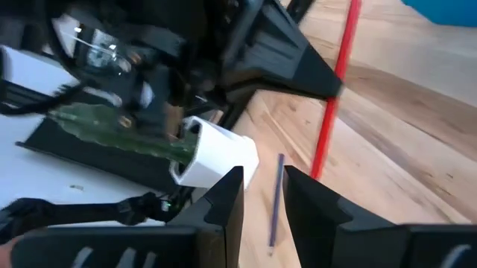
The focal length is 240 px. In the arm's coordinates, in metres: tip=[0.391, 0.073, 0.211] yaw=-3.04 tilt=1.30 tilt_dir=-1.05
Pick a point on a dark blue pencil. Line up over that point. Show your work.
Dark blue pencil: at (280, 155)
Going straight down, the gripper lands at: (472, 254)
Offset right in the image ≈ -0.196 m
Offset up in the image ≈ 0.216 m
Image right, in the arm's axes = (cos(yaw), sin(yaw)) = (cos(-3.04), sin(-3.04)) = (-0.995, -0.101)
Image up, in the arm's axes = (-sin(yaw), cos(yaw)) = (0.101, -0.995)
Move = offset right · image right + offset up · image up = -0.196 · (-0.995, -0.101) + 0.216 · (0.101, -0.995) = (0.217, -0.195) m
Target = tip + move = (0.391, 0.073) + (0.217, -0.195) = (0.608, -0.122) m
Distance to move = √(0.217² + (-0.195)²) = 0.292 m
Lined up to begin with (within 0.02 m)? 0.292 ≥ 0.02, so no
